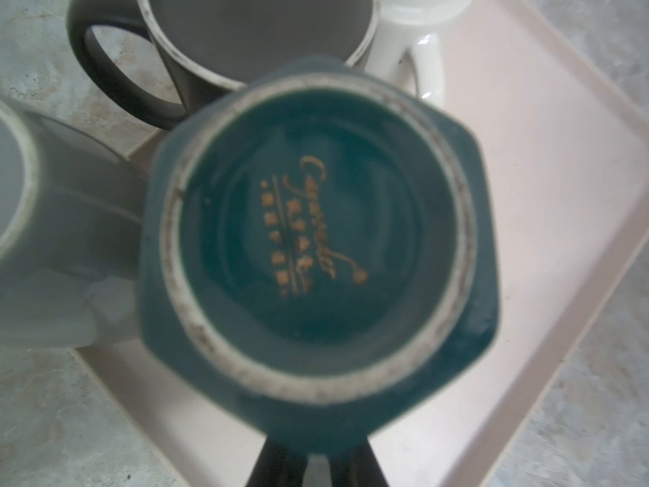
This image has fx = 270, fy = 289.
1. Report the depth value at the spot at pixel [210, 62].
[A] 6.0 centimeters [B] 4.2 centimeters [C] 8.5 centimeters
[C]
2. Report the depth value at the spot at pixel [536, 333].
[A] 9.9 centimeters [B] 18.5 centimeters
[B]
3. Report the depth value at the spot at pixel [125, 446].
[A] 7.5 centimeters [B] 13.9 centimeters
[B]
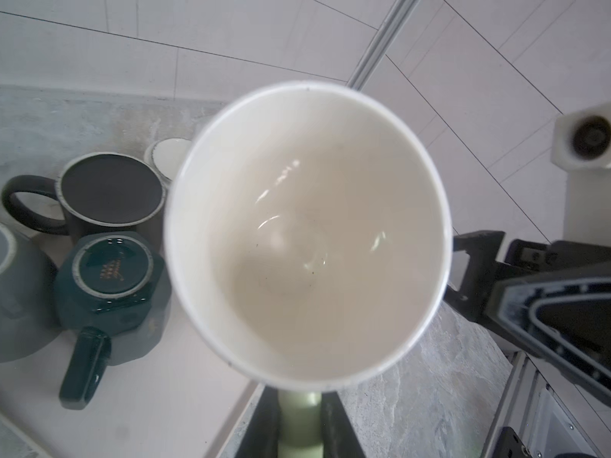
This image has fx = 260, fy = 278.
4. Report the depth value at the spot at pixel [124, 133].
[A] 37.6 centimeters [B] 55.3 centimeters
[A]
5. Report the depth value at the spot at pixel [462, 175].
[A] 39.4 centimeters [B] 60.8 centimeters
[B]
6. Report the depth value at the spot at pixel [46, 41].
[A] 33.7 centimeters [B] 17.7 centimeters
[A]
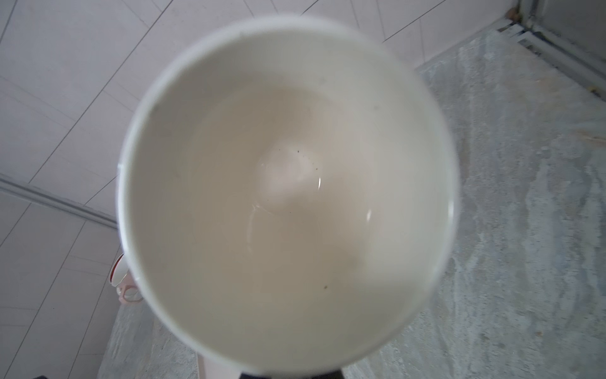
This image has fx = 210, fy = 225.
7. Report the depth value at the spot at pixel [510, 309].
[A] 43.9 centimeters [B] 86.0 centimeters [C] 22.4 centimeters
[C]
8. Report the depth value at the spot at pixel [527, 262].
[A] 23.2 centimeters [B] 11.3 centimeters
[A]
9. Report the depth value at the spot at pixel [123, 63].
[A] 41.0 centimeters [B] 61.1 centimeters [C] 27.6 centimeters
[A]
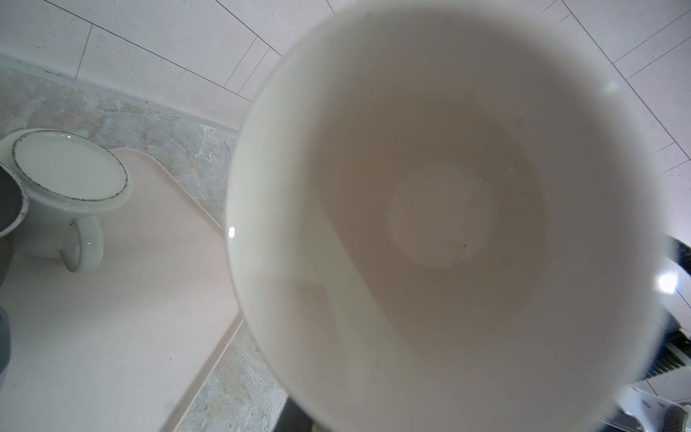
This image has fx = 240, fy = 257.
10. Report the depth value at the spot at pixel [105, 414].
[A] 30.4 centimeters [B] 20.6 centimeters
[B]
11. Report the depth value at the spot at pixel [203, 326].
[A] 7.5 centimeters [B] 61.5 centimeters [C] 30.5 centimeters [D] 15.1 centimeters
[C]
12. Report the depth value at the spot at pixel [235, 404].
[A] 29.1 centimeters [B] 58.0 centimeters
[A]
